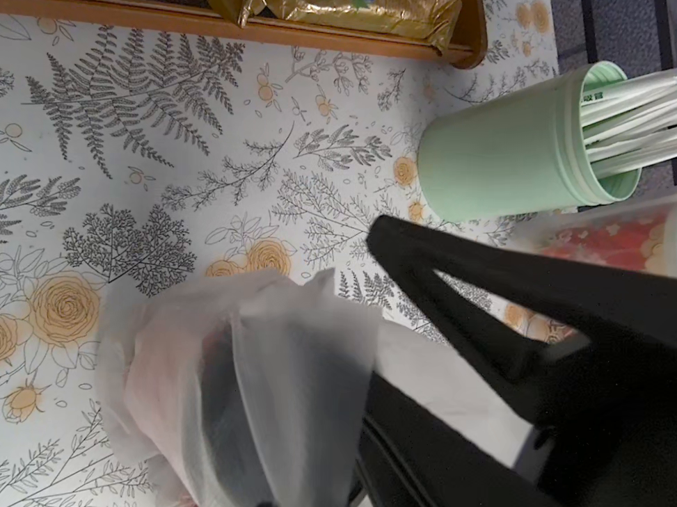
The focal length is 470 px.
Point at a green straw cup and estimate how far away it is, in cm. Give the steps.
Location: (504, 161)
Endpoints: (517, 92), (535, 211)
Apparent size = sqrt((535 - 517)^2 + (211 - 92)^2) = 120 px
Real size ≈ 9.6 cm
Depth = focal length * real size / apparent size = 470 * 9.6 / 120 = 37.6 cm
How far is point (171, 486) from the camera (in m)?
0.319
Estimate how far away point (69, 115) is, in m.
0.295
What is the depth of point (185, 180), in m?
0.335
